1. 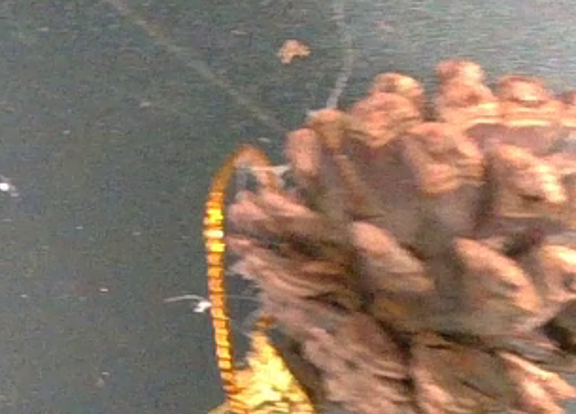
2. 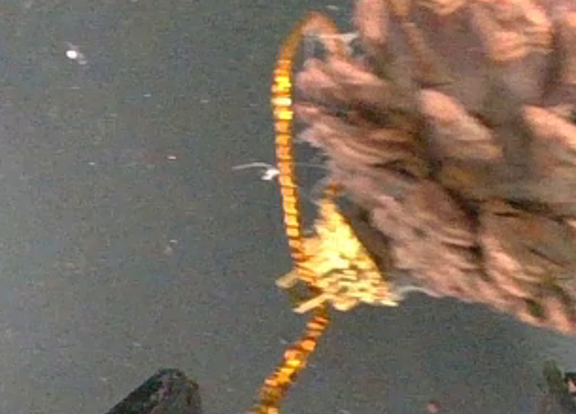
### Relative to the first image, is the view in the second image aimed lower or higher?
Lower.

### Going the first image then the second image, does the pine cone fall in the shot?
No.

